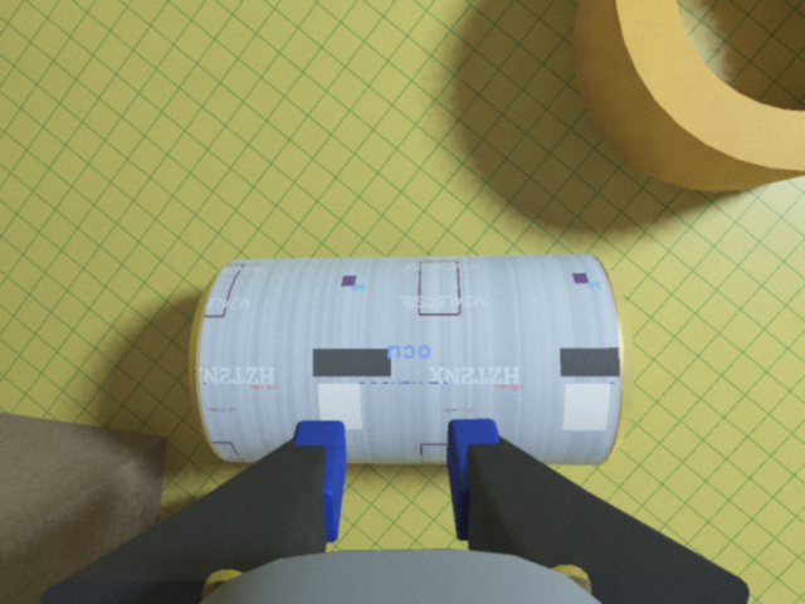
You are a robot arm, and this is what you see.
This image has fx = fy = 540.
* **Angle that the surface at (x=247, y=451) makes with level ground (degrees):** 45
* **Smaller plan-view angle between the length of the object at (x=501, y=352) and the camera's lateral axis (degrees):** 1
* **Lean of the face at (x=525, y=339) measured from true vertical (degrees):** 69
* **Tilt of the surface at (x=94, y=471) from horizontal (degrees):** 90
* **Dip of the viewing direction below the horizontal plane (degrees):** 84
